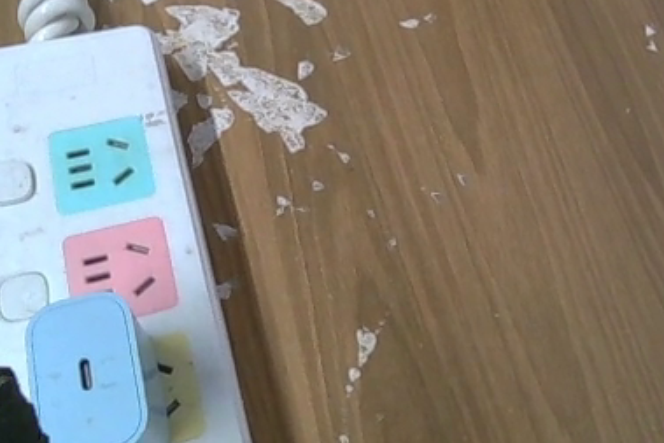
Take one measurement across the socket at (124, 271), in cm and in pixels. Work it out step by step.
Actual size ≈ 3.4 cm
Endpoints: (68, 284), (171, 261)
Size in the image = √((171 - 68)² + (284 - 261)²) = 106 px
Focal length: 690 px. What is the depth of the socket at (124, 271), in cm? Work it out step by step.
Depth = focal length · actual size / size in the image = 690 · 3.4 / 106 = 22.1 cm
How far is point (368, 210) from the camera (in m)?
0.284
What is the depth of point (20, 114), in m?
0.250
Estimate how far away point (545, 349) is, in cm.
26.7
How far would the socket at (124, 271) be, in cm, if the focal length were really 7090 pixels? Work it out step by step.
Depth = focal length · actual size / size in the image = 7090 · 3.4 / 106 = 227.4 cm
